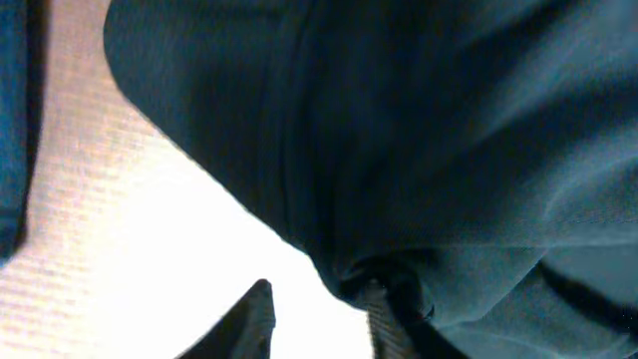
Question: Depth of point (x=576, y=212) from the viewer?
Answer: 13 centimeters.

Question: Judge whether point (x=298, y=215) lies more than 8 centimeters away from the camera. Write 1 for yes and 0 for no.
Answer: 1

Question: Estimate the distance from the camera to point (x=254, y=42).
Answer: 11 centimeters.

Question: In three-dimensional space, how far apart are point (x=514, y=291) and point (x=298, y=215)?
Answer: 10 centimeters.

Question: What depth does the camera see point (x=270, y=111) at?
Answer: 11 centimeters.

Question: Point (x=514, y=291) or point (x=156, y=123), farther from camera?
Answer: Point (x=514, y=291).

